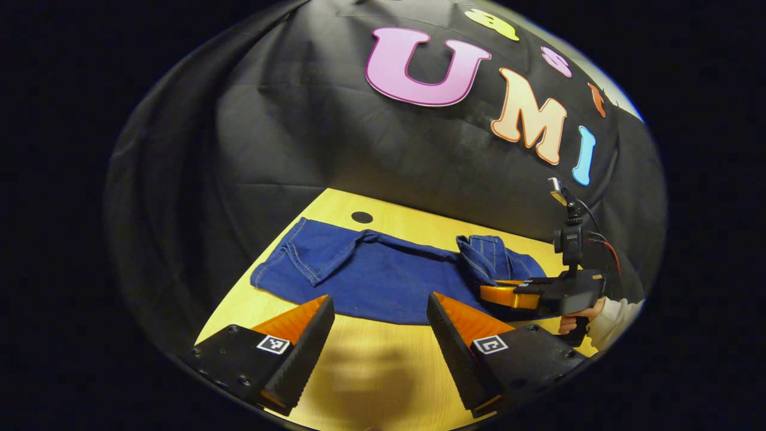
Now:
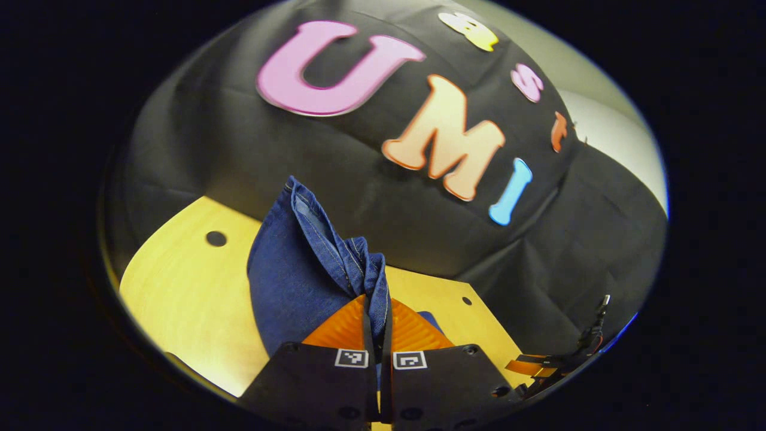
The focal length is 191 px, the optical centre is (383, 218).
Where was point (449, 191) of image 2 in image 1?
[541, 157]
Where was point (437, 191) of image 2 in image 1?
[533, 158]
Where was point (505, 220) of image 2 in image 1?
[586, 180]
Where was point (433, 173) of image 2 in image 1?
[528, 144]
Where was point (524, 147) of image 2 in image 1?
[581, 116]
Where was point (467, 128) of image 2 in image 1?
[539, 106]
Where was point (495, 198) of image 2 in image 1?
[574, 161]
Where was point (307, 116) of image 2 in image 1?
[428, 106]
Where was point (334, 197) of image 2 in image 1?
[461, 171]
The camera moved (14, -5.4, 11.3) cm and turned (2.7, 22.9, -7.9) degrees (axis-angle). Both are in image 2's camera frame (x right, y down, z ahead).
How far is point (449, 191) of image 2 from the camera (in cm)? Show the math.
Match in image 1: (541, 157)
Lens distortion: too large to triangulate
Depth by eye ≈ 46.6 cm
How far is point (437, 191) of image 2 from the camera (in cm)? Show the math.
Match in image 1: (533, 158)
Lens distortion: too large to triangulate
Depth by eye ≈ 46.1 cm
